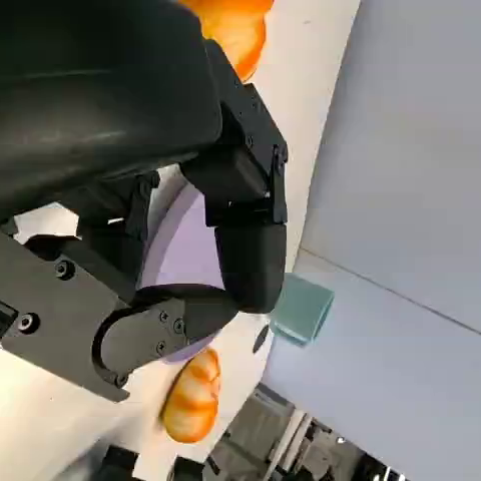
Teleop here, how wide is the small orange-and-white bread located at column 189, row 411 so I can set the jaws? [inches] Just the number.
2.0
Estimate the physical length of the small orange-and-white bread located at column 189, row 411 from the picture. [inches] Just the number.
3.9
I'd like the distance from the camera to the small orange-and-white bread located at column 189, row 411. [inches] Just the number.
15.6
